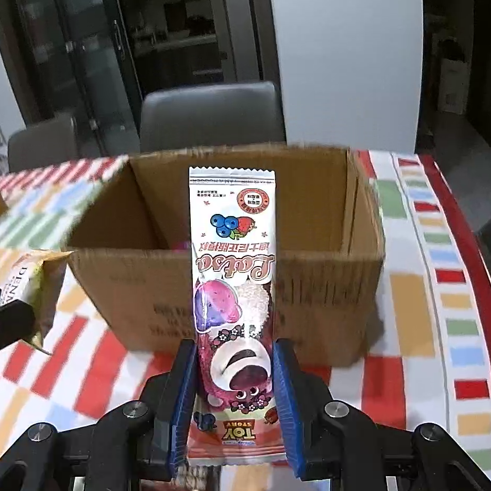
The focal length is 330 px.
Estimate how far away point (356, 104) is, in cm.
116.9
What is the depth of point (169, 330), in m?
0.272
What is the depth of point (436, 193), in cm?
45.4
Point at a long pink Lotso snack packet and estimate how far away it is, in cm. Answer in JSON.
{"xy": [232, 278], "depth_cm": 12.6}
